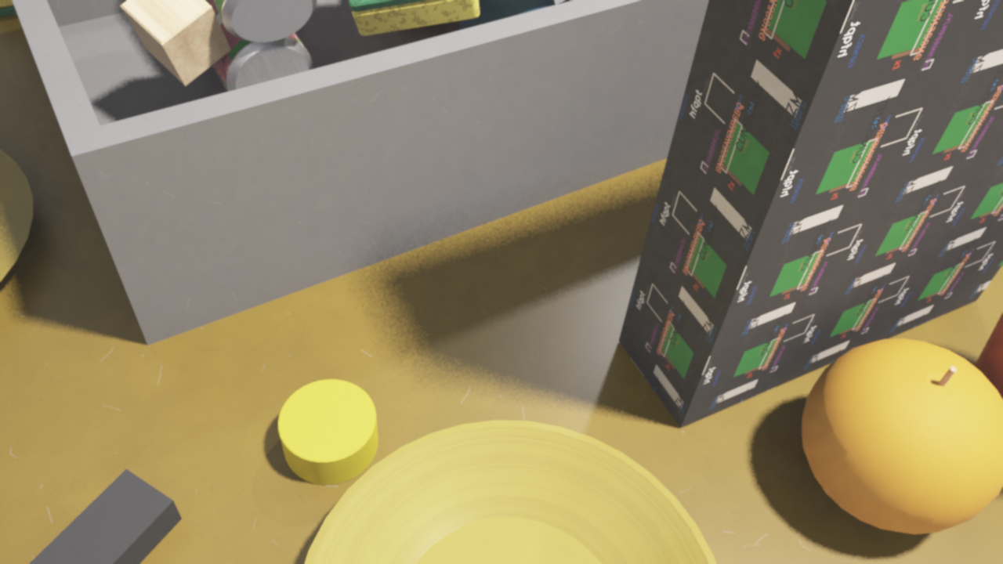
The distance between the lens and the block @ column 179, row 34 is 18.2 in.
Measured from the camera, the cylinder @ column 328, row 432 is 14.8 in away.
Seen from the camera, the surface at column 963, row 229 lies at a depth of 15.6 in.
